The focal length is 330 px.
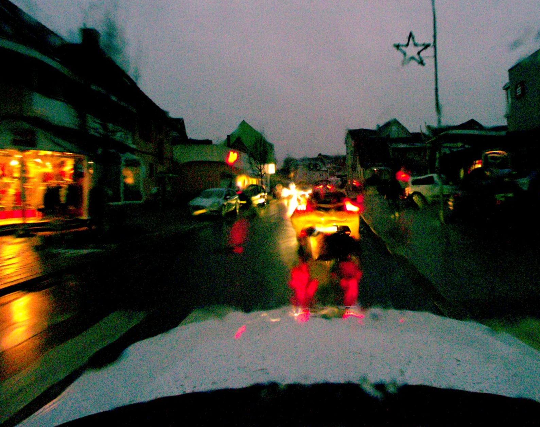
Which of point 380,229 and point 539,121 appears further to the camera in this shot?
point 539,121

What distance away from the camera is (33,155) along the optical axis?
14.7 metres

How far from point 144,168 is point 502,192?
68.1ft

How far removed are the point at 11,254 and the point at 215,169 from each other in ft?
66.9

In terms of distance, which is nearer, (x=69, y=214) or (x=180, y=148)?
(x=69, y=214)

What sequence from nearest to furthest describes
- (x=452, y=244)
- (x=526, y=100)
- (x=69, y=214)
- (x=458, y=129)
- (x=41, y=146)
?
(x=452, y=244)
(x=41, y=146)
(x=69, y=214)
(x=458, y=129)
(x=526, y=100)

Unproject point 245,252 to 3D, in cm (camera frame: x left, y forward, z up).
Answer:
(46, 752, -83)

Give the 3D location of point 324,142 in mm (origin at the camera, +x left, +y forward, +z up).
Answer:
(-1303, 7518, 1641)

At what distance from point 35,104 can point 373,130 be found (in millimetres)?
63760

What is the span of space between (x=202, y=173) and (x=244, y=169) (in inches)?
284

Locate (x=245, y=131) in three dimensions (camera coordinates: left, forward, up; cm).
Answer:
(415, 6228, 1530)

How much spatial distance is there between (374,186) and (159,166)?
25402 mm

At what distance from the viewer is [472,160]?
400 inches

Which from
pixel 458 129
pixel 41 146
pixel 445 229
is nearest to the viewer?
pixel 445 229

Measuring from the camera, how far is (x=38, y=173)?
14515 millimetres

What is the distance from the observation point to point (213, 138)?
1108 inches

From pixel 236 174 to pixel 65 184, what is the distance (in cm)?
2027

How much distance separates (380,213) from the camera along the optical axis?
48.8 ft

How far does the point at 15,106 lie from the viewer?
1241 centimetres

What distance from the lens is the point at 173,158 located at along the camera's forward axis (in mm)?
28472

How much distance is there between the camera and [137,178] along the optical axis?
64.9 ft

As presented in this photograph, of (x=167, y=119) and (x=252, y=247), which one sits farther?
(x=167, y=119)

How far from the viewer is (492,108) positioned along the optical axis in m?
9.49
